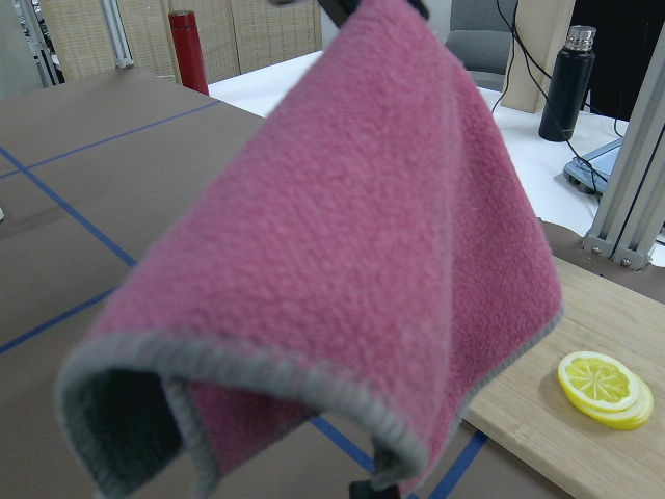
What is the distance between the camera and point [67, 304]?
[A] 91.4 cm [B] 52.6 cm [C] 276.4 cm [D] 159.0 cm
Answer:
B
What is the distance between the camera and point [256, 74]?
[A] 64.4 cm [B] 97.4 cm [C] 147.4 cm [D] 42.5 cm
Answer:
C
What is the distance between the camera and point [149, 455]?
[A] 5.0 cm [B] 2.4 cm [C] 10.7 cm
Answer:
C
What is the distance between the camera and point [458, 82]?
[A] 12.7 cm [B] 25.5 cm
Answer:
A
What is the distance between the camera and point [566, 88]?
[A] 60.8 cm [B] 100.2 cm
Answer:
B
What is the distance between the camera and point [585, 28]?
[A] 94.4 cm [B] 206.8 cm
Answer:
A
